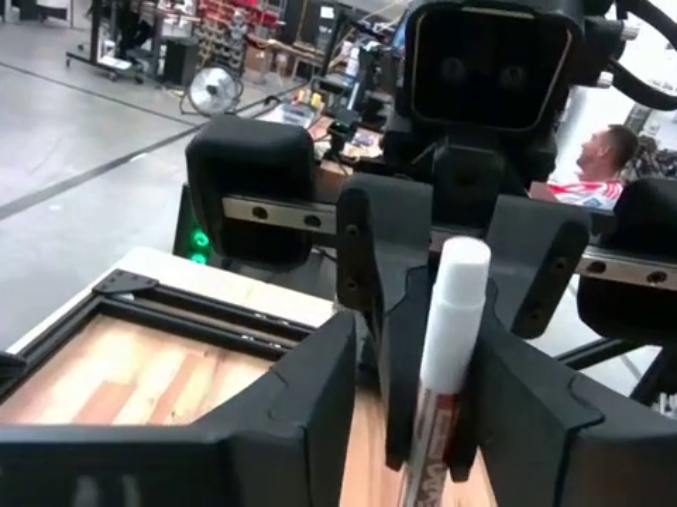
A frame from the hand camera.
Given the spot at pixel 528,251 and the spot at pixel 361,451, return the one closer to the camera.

The spot at pixel 528,251, it seems.

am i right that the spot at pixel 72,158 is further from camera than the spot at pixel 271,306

Yes

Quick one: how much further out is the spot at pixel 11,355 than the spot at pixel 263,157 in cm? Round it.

Close to 31 cm.

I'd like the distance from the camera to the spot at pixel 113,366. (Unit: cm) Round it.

Depth: 53 cm.

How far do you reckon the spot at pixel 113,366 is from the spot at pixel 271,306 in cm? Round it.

23 cm or so.

